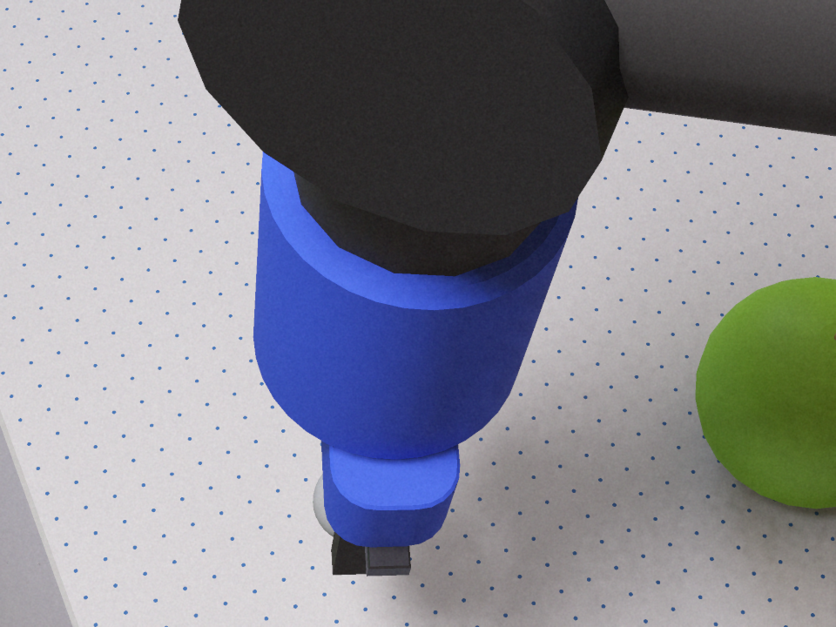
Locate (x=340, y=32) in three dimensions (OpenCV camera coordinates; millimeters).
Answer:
(-12, -42, 244)

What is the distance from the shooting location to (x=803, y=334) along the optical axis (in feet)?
1.80

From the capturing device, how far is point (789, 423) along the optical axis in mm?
542

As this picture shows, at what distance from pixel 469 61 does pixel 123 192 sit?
446mm

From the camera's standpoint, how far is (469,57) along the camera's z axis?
237 mm

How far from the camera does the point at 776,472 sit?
0.55m

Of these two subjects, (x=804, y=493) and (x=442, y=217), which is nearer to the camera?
(x=442, y=217)

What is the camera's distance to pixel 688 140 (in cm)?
68.4

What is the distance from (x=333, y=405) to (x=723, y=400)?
0.762ft

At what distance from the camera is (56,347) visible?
2.053 feet

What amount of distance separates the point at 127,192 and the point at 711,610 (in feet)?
0.93

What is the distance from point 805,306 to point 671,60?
332 millimetres

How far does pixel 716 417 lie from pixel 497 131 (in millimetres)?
333

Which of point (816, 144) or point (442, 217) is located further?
point (816, 144)

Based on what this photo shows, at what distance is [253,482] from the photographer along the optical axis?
597 mm

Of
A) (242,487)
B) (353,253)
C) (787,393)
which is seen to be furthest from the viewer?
(242,487)

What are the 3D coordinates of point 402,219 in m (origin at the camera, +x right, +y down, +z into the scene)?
(-0.003, -0.016, 0.279)

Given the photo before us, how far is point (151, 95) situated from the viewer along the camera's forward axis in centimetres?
69.1

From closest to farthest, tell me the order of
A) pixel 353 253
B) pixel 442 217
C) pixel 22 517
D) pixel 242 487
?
pixel 442 217 → pixel 353 253 → pixel 242 487 → pixel 22 517

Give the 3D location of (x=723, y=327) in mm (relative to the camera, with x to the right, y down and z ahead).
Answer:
(107, 5, 571)

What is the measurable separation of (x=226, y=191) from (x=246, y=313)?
0.195 feet

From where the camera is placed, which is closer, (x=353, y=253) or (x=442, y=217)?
(x=442, y=217)

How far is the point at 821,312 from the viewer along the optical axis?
21.75 inches
